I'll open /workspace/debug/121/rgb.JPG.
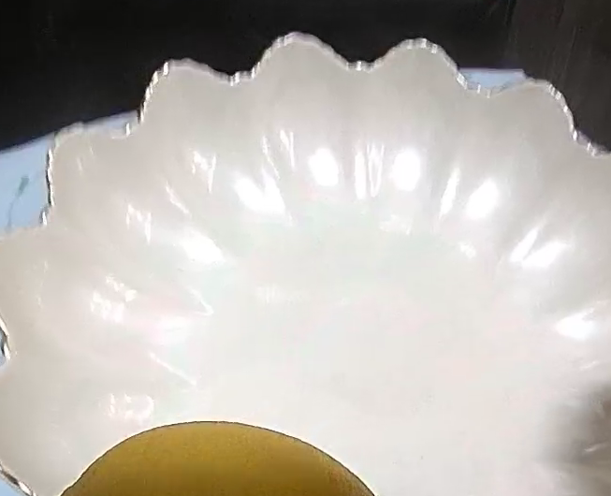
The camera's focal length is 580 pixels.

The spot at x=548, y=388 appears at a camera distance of 22.3 cm.
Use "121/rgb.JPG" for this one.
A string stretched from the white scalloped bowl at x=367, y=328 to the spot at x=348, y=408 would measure 3.9 cm.
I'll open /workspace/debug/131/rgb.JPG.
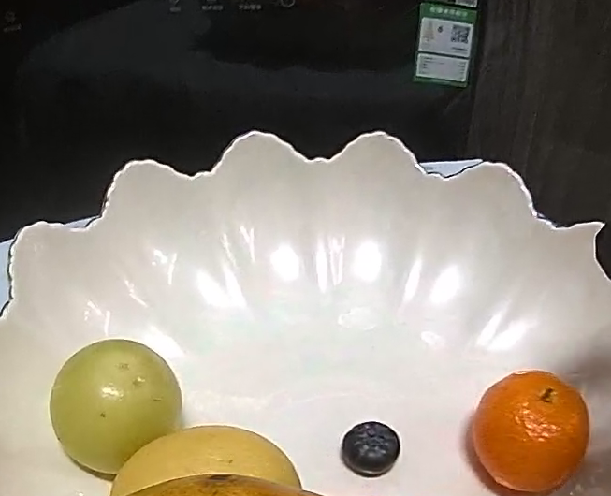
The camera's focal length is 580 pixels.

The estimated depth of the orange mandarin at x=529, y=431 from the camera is 18.9 cm.
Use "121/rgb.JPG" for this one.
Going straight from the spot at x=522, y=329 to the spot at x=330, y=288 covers 8.8 cm.
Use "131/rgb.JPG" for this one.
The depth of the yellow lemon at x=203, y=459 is 14.9 cm.
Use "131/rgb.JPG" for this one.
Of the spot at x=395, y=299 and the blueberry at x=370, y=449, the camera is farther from the spot at x=395, y=299.
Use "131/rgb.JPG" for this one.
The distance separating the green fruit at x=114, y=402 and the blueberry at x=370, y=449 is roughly 9.5 cm.
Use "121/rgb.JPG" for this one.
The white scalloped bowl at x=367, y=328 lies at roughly 24.0 cm from the camera.
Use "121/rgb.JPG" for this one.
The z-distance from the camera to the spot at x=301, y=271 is 25.7 cm.
